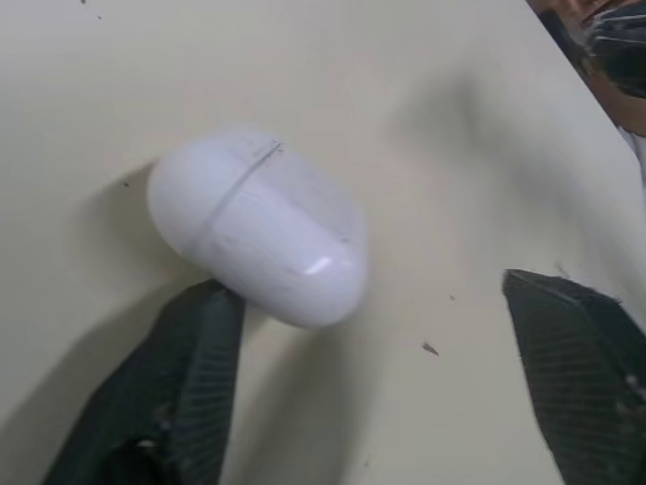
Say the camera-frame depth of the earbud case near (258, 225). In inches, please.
3
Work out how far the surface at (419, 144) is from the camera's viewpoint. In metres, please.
0.23
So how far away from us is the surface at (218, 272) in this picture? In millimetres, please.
89
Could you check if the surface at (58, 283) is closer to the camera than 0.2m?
Yes.
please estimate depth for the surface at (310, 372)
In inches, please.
5
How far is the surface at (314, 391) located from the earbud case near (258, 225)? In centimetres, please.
6
